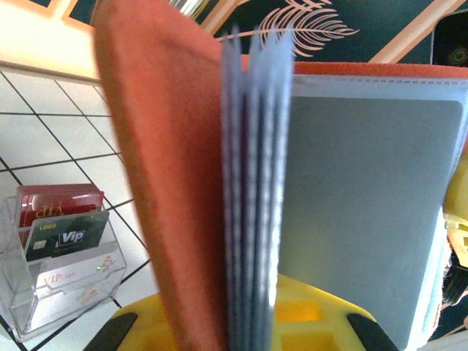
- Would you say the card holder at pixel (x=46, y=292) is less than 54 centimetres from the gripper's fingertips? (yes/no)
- Yes.
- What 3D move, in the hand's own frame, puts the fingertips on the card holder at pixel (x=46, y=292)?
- Left: 17.2 centimetres, then down: 13.9 centimetres, then forward: 11.8 centimetres.
